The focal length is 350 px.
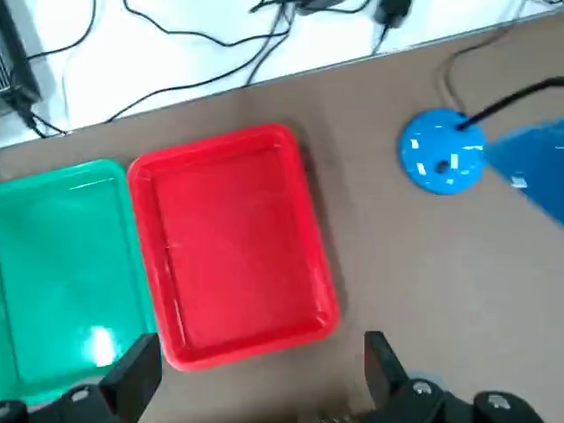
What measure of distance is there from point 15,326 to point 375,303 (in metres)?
0.56

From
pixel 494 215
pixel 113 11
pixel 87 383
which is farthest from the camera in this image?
pixel 113 11

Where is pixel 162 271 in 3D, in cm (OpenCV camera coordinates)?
(-18.3, 9.2, 53.0)

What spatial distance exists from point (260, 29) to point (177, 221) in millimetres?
345

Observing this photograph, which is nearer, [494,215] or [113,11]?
[494,215]

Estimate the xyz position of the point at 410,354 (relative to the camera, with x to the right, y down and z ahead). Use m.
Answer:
(0.198, 0.221, 0.528)

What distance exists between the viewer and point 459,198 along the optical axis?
1.801 ft

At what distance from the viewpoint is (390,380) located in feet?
0.34

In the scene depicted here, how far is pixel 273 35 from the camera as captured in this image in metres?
0.58

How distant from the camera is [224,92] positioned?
569mm

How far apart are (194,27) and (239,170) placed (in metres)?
0.26

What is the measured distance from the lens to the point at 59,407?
0.303 feet

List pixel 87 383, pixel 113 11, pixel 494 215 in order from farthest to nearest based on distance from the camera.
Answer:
pixel 113 11 → pixel 494 215 → pixel 87 383

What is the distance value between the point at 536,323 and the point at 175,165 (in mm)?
615

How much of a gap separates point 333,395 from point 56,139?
1.972 feet

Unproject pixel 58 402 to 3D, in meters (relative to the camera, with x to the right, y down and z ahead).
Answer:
(-0.061, 0.053, 0.095)

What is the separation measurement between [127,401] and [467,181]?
559 mm

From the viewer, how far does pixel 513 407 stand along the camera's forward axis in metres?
0.09

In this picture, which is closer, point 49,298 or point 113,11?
point 49,298

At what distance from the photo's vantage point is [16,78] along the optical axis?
0.52m

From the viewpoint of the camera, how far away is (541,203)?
24.3 cm

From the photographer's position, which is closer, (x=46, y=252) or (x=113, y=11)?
(x=46, y=252)

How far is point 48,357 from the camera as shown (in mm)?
532
